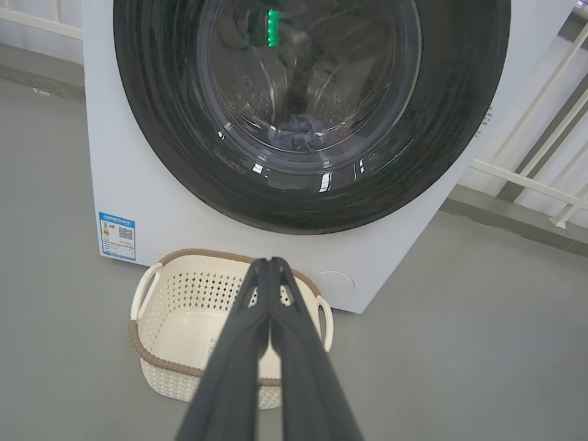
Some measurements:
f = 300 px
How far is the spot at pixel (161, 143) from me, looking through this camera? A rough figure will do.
0.39 meters

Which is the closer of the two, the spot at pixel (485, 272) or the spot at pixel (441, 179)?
the spot at pixel (441, 179)

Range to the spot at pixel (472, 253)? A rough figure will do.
1.09 meters

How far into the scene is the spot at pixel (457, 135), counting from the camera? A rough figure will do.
0.39 meters

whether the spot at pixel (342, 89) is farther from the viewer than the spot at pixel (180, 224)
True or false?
false

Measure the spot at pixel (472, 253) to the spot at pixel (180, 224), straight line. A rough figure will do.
1.01 meters

